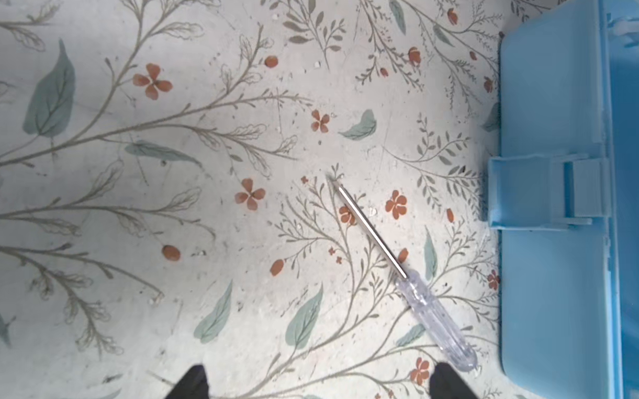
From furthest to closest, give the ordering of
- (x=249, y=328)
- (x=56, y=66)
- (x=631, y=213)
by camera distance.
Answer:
(x=631, y=213), (x=249, y=328), (x=56, y=66)

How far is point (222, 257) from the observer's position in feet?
0.533

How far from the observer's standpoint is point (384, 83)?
0.709 ft

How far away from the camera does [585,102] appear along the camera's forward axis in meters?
0.213

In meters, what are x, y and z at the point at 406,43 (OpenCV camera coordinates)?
(0.057, -0.096, 0.227)

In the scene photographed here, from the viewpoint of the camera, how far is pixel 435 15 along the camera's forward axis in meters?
0.242

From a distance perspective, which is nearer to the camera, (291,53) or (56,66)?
(56,66)

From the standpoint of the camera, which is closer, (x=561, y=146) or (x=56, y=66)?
(x=56, y=66)

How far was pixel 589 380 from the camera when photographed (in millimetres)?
204

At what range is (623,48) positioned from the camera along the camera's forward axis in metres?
0.284

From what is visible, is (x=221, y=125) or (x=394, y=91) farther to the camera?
(x=394, y=91)

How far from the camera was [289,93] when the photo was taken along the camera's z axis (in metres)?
0.182

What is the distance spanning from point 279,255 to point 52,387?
98 millimetres

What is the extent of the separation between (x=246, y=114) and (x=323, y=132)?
0.044 meters

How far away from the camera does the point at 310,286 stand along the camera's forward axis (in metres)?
0.184

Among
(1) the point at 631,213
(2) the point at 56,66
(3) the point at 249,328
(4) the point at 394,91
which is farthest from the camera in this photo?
(1) the point at 631,213

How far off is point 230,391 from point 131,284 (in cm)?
6.3

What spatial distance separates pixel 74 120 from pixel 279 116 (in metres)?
0.087

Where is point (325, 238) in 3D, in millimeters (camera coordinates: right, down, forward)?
(3, 19, 190)

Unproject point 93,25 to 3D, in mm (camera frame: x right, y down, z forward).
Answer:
(-91, -66, 139)

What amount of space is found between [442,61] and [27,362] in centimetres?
26.5

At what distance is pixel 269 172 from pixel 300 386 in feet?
0.331

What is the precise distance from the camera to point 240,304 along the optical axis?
166 millimetres
